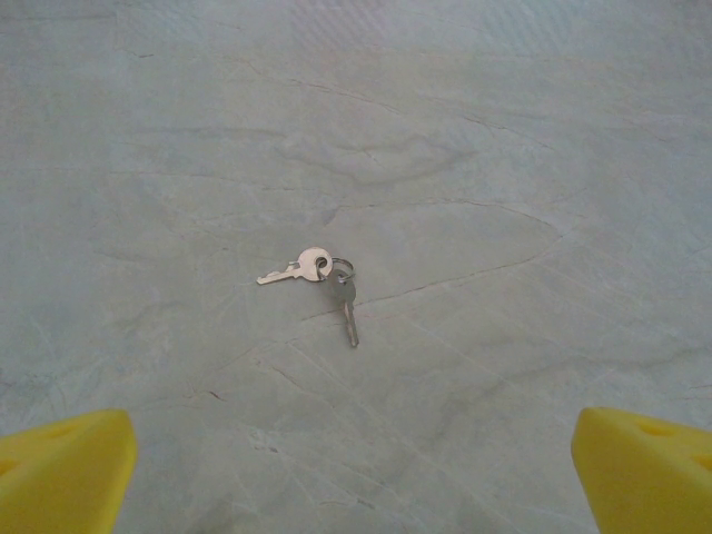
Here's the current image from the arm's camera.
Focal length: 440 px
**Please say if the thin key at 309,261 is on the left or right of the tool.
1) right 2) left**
2

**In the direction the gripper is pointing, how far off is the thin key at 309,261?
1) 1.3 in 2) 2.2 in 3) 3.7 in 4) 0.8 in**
3

